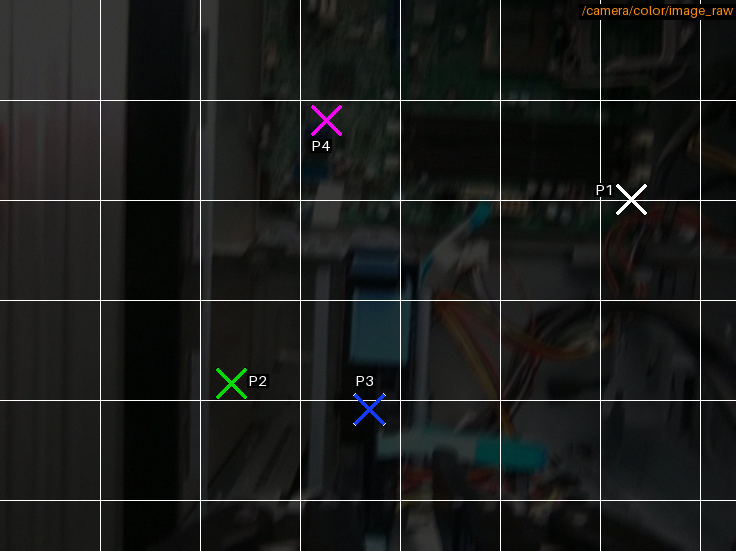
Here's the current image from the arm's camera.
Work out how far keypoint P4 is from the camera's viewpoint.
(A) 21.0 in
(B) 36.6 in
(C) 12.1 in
(C) 12.1 in
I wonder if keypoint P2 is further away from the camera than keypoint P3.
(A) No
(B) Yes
(B) Yes
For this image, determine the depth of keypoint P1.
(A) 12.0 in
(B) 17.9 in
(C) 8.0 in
(A) 12.0 in
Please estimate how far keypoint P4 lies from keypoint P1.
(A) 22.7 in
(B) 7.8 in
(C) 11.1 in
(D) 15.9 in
(B) 7.8 in
